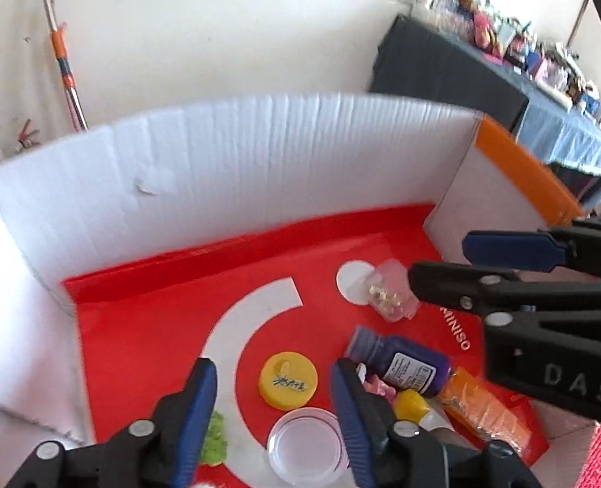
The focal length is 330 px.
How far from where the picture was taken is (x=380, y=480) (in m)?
0.06

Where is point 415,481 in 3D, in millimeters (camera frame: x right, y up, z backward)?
(27, -50, -55)

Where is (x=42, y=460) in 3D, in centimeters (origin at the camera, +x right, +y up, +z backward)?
(-6.4, -5.2, -4.9)

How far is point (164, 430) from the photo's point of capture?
0.234 feet

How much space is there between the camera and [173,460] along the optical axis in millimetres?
63

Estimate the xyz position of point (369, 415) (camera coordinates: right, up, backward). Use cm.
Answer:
(2.0, -4.8, -8.3)

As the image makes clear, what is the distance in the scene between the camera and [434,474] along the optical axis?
56 millimetres

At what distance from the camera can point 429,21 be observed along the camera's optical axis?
896 mm

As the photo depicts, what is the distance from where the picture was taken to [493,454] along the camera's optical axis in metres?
0.06

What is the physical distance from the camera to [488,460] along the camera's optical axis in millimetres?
61

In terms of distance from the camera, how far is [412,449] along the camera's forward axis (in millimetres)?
66

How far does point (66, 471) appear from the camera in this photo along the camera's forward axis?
51 millimetres
